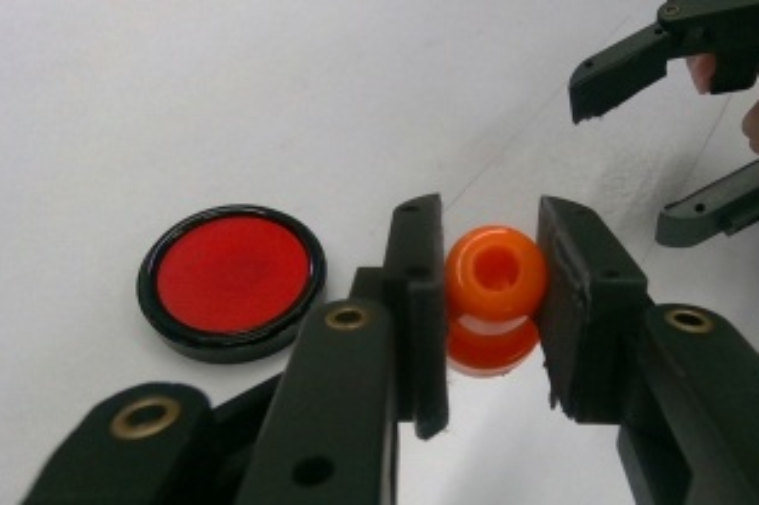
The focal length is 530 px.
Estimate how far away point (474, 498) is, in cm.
17.8
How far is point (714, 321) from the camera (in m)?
0.078
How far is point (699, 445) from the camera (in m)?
0.062
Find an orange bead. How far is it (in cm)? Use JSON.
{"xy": [493, 260], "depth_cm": 10.5}
